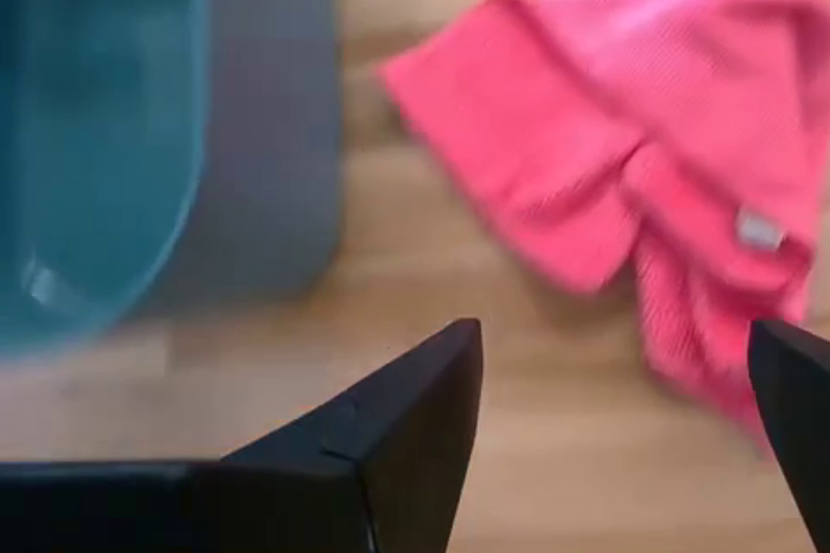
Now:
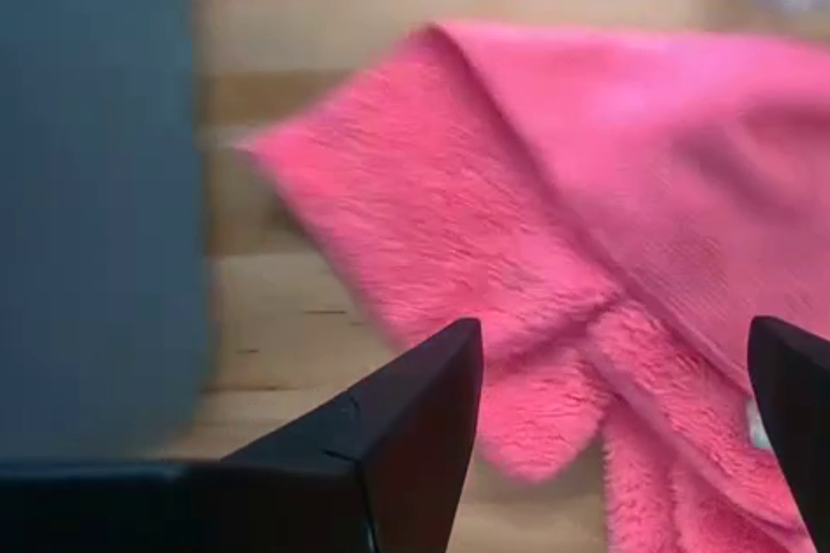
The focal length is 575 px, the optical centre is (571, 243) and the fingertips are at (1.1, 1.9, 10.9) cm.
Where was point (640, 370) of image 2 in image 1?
[660, 198]
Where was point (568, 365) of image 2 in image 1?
[607, 202]
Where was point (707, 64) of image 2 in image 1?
out of view
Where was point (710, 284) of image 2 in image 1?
[705, 128]
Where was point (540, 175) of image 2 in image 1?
[579, 75]
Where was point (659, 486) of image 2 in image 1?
[680, 288]
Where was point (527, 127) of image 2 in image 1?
[569, 44]
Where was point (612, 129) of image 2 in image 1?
[628, 32]
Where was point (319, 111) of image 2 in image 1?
[425, 50]
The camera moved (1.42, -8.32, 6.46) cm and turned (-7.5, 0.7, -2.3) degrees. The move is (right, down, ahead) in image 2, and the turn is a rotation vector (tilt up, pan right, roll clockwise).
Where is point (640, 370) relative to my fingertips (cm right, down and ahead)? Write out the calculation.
Same point in image 1: (660, 198)
Lens distortion: small
With the camera's turn undone = (660, 198) rotated by (7.5, -0.7, 2.3) degrees = (658, 125)
Parallax in y = 125 − 370 = -245 px
Pixels from centre = 125 − 243 = -118 px
Depth = (focal length × move down − pixels from centre × move ahead) ÷ parallax = (575 × (-8.32) − (-118) × 6.46) ÷ (-245) = (-4784 − (-762.28)) ÷ (-245) = -4021.72 ÷ (-245) = 16.4 cm
Right of the camera = (x − centre x) × depth ÷ focal length = (640 − 571) × 16.4 ÷ 575 = 2.0 cm
Down from the camera = (y − centre y) × depth ÷ focal length = (370 − 243) × 16.4 ÷ 575 = 3.6 cm
From the fingertips = (right, down, depth) − fingertips = (2.0, 3.6, 16.4) − (1.1, 1.9, 10.9) = (0.9, 1.7, 5.5) cm
Between the fingers? no
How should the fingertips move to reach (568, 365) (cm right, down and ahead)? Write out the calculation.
Same point in image 1: (607, 202)
Lens distortion: small
With the camera's turn undone = (607, 202) rotated by (7.5, -0.7, 2.3) degrees = (604, 127)
Parallax in y = 127 − 365 = -238 px
Pixels from centre = 127 − 243 = -116 px
Depth = (focal length × move down − pixels from centre × move ahead) ÷ parallax = (575 × (-8.32) − (-116) × 6.46) ÷ (-238) = (-4784 − (-749.36)) ÷ (-238) = -4034.64 ÷ (-238) = 17.0 cm
Right of the camera = (x − centre x) × depth ÷ focal length = (568 − 571) × 17.0 ÷ 575 = -0.1 cm
Down from the camera = (y − centre y) × depth ÷ focal length = (365 − 243) × 17.0 ÷ 575 = 3.6 cm
From the fingertips = (right, down, depth) − fingertips = (-0.1, 3.6, 17.0) − (1.1, 1.9, 10.9) = (-1.2, 1.7, 6.1) cm
Between the fingers? no
